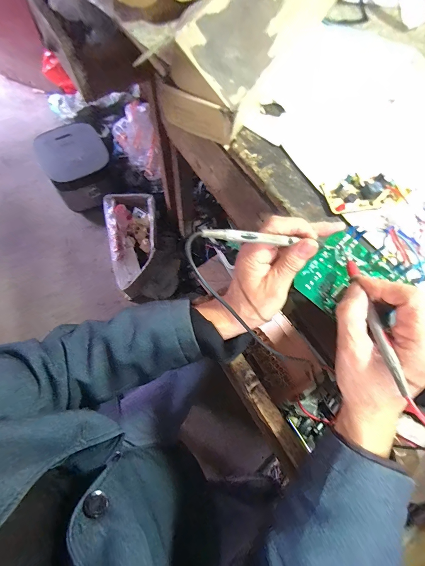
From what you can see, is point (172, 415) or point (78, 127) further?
point (78, 127)

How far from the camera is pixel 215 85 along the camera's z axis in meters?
0.329

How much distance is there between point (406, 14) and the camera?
0.483 metres

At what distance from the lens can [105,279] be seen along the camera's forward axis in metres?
1.188

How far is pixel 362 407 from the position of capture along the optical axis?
0.822ft

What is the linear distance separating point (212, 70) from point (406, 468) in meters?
0.553

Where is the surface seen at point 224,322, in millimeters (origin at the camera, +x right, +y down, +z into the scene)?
(14, 45, 329)

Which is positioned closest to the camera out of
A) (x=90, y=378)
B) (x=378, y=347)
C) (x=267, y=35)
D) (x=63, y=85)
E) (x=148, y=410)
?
(x=378, y=347)

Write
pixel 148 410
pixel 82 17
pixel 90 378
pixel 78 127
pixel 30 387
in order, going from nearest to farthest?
pixel 30 387 → pixel 90 378 → pixel 148 410 → pixel 82 17 → pixel 78 127

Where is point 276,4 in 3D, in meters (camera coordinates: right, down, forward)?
(0.084, -0.367, 0.380)

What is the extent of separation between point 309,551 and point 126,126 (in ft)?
4.464

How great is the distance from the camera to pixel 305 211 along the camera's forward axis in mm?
353

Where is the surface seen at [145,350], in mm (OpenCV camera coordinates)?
(-77, 78, 336)

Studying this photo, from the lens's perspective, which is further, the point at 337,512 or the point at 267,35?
the point at 267,35

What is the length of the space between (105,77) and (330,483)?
830 mm

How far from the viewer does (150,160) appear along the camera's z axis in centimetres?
116.8

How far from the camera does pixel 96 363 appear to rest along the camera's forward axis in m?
0.344

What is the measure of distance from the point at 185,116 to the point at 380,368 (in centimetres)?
35.6

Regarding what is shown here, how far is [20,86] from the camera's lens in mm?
1485

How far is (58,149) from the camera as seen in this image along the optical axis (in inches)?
48.27

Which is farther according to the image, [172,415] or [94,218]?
[94,218]

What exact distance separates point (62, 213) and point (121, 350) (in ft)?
3.745

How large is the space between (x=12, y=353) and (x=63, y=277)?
933mm
